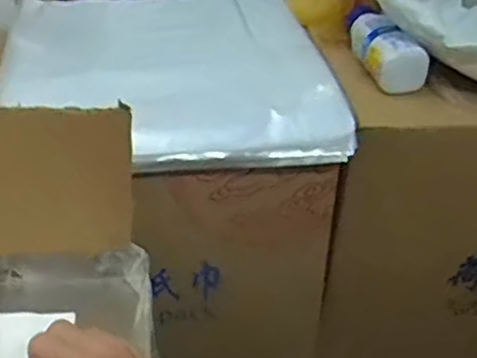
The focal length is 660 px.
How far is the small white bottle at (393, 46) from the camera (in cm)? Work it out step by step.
Edge pixels: (347, 21), (423, 86)
Real span ≈ 10.4 cm
Span in pixels = sqrt((423 - 347)^2 + (86 - 21)^2) = 100 px
Distance = focal length * real span / span in pixels = 660 * 10.4 / 100 = 68.6 cm
